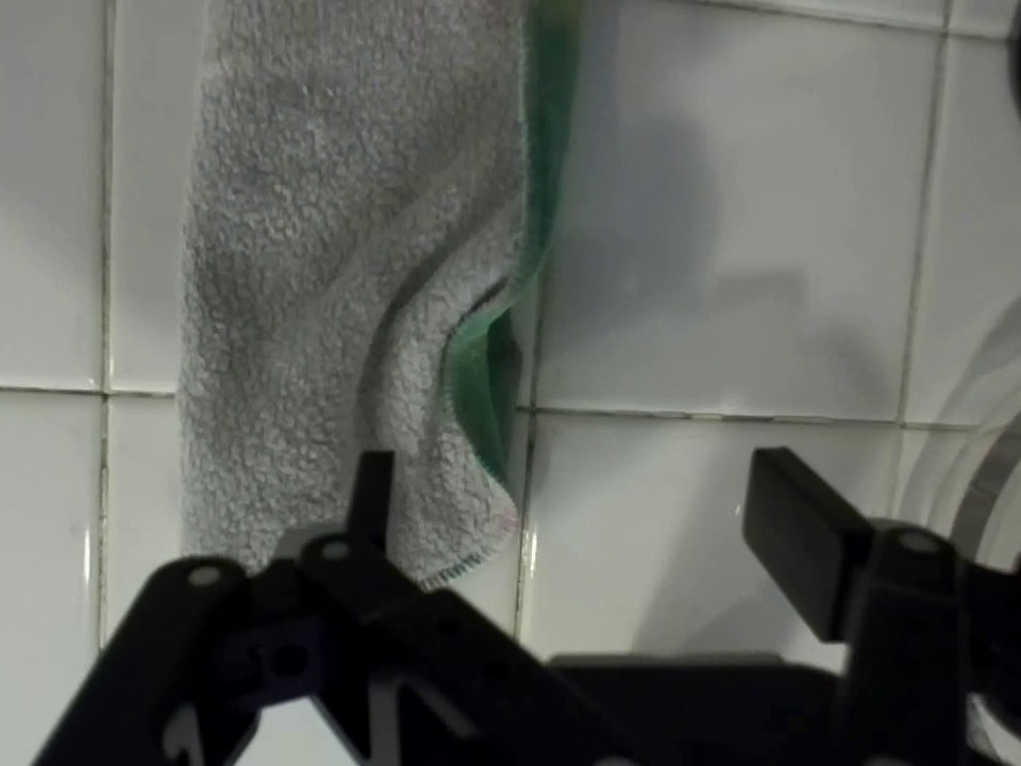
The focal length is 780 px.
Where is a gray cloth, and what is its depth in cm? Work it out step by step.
Position in the image: (356, 225)
Edge pixels: (185, 285), (496, 292)
Span in pixels = √((496 - 185)² + (292 - 285)²) = 311 px
Actual span ≈ 7.8 cm
Distance from the camera = focal length · actual span / span in pixels = 780 · 7.8 / 311 = 19.6 cm
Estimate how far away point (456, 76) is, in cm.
19.9
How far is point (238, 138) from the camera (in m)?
0.192
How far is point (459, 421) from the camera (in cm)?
19.4
